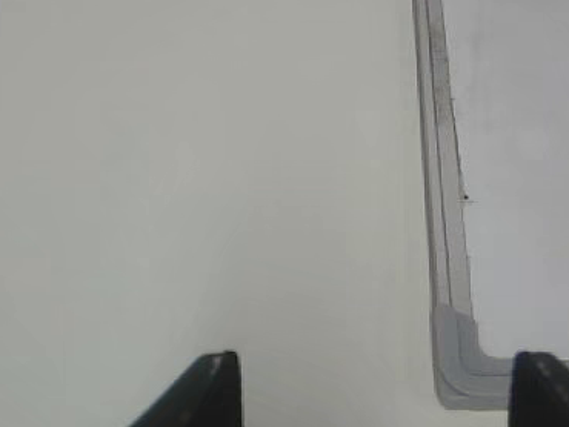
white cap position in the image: white cap not visible
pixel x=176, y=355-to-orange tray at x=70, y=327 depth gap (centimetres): orange tray not found
the white table at x=192, y=140 distance from pixel x=525, y=59 (centimetres): 22
